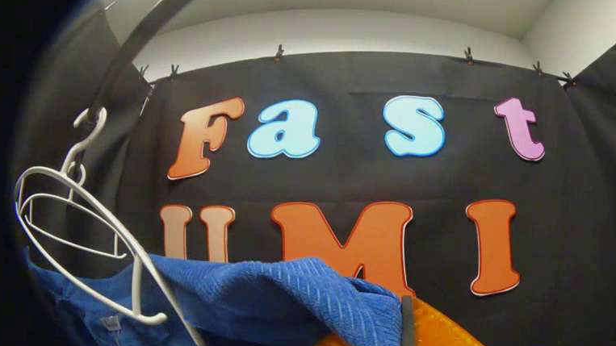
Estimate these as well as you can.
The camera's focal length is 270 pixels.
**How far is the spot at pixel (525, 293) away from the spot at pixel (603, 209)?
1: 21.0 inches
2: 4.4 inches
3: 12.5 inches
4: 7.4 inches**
1

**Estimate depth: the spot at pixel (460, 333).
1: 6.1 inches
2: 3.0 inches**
2

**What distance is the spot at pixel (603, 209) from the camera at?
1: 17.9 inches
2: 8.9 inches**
1

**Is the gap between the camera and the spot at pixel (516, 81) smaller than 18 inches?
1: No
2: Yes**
1

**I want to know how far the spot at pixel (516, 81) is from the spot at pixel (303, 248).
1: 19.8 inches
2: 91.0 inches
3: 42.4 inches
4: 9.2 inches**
3

